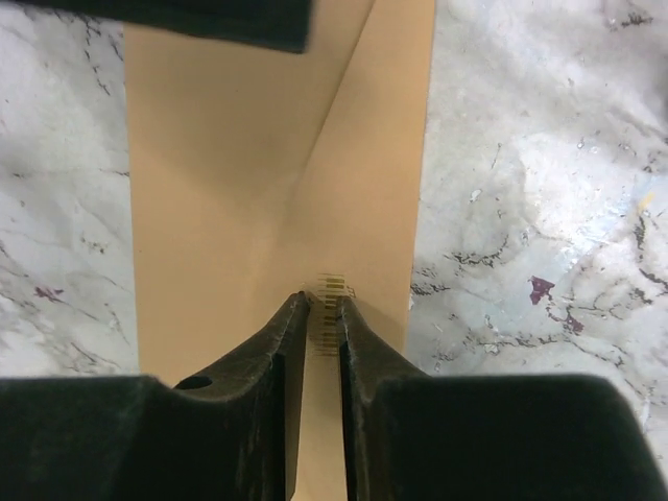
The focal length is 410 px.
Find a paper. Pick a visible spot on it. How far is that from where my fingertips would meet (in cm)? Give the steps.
Where the fingertips would meet: at (321, 307), depth: about 14.9 cm
Paper: at (240, 227), depth: about 15.3 cm
Forward = object depth - fingertip depth = 15.3 - 14.9 = 0.4 cm
Right of the fingertips: about -3.0 cm
Down from the fingertips: about -2.9 cm
Distance = sqrt(forward^2 + right^2 + down^2) = sqrt(0.4^2 + (-3.0)^2 + (-2.9)^2) = 4.2 cm
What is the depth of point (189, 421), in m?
0.044
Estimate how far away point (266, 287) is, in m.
0.155
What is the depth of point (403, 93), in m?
0.135
